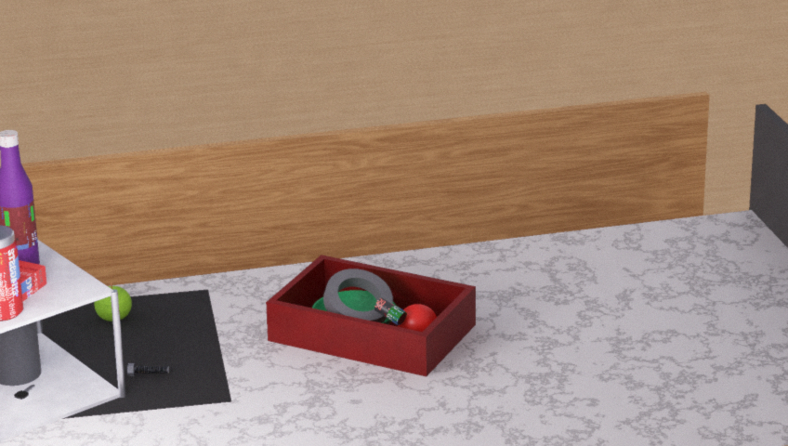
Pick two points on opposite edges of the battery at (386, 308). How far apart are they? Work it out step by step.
Real size ≈ 5.7 cm
Opposite edges: (376, 302), (404, 320)
Size in the image = √((404 − 376)² + (320 − 302)²) = 33 px
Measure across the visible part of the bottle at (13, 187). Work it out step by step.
Real size ≈ 21.8 cm
Opposite edges: (8, 130), (21, 260)
Size in the image = √((21 − 8)² + (260 − 130)²) = 131 px
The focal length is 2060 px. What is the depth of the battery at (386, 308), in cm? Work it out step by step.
Depth = focal length × real size / size in the image = 2060 × 5.7 / 33 = 355.8 cm
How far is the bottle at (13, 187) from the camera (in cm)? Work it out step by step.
Depth = focal length × real size / size in the image = 2060 × 21.8 / 131 = 342.8 cm
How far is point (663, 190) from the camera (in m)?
4.25
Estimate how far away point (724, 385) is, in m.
3.37
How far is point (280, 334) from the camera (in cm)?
351.2
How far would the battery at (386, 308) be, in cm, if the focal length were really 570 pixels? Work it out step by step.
Depth = focal length × real size / size in the image = 570 × 5.7 / 33 = 98.5 cm
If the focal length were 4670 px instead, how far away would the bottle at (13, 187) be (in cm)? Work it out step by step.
Depth = focal length × real size / size in the image = 4670 × 21.8 / 131 = 777.1 cm
